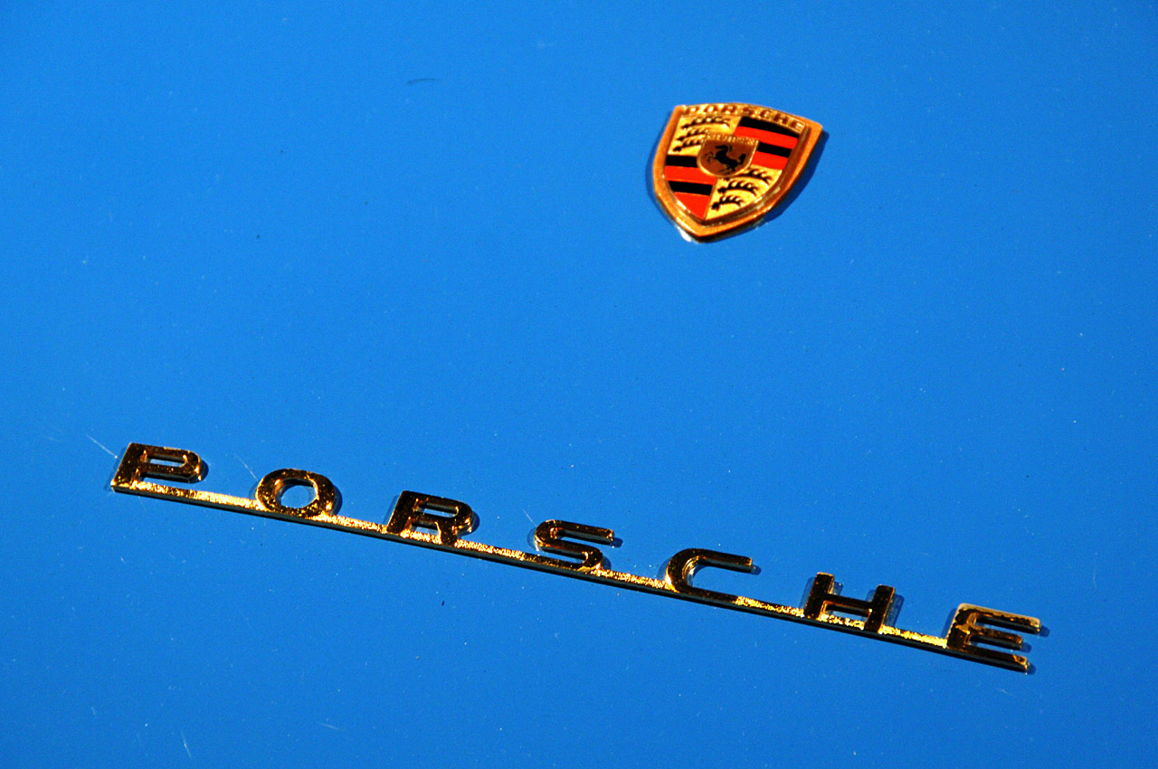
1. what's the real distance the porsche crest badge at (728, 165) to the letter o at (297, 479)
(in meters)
It's about 0.168 m.
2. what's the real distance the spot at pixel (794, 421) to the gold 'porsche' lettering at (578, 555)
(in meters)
It's about 0.076 m.
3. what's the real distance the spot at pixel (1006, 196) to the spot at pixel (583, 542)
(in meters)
It's about 0.170 m.
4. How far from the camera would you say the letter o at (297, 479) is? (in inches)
Its depth is about 15.4 in.
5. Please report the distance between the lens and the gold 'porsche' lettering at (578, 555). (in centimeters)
About 37.1 cm.
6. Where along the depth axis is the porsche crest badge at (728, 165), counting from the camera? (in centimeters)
The camera is 39.9 cm from the porsche crest badge at (728, 165).
